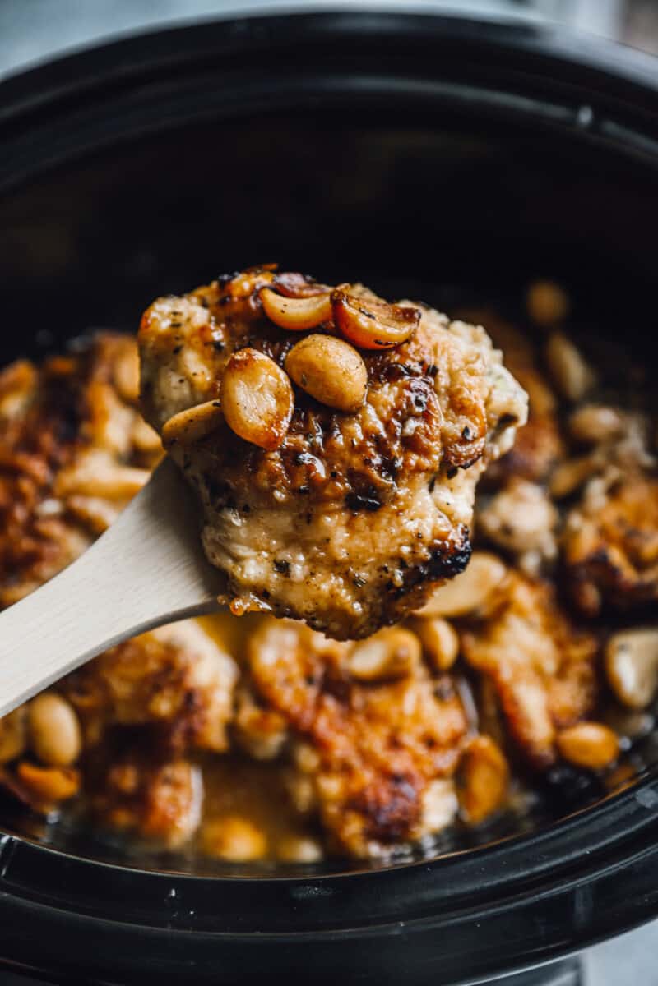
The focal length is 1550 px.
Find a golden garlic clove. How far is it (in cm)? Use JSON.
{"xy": [257, 398], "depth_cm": 34.4}
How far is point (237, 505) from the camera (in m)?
0.35
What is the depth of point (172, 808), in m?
0.45
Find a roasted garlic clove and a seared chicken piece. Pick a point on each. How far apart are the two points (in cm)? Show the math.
Roasted garlic clove: at (372, 320), depth ≈ 35.3 cm
Seared chicken piece: at (326, 440), depth ≈ 35.2 cm
Difference in the image plane ≈ 2.9 cm
Depth difference = 35.3 − 35.2 = 0.1 cm
Total distance = √(difference in the image plane² + depth difference²) = √(2.9² + 0.1²) = 2.9 cm
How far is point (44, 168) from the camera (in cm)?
46.5
